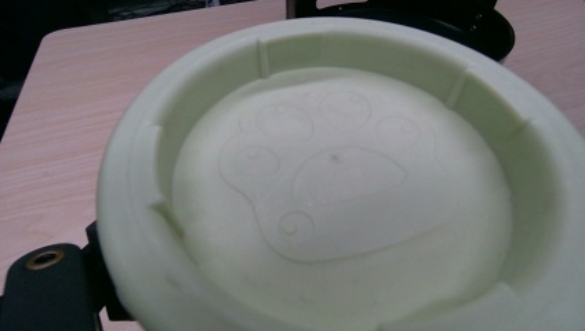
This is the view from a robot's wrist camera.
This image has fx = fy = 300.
Need depth of the spot at (17, 105) from the camera. 30.5 cm
Need depth of the spot at (527, 35) from the camera. 39.6 cm
Need depth of the spot at (22, 112) from the camera. 29.8 cm
Need depth of the spot at (35, 117) from the camera. 29.3 cm
Need depth of the spot at (68, 228) from the camera. 21.2 cm
Need depth of the spot at (2, 144) from the camera. 26.8 cm
Measure how far the spot at (68, 228) and the spot at (2, 144) are from each other. 13.2 cm
So how far away from us is the spot at (120, 29) in this picture? 42.0 cm
